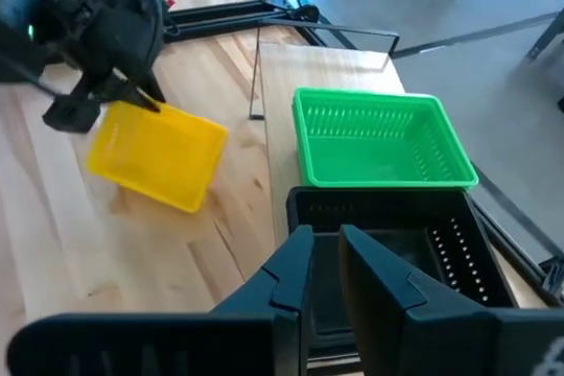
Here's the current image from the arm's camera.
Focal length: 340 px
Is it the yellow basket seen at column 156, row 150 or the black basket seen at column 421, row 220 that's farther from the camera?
The yellow basket
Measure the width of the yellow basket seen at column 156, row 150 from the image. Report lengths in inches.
5.8 in
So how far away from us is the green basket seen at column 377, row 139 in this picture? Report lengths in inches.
15.1 in
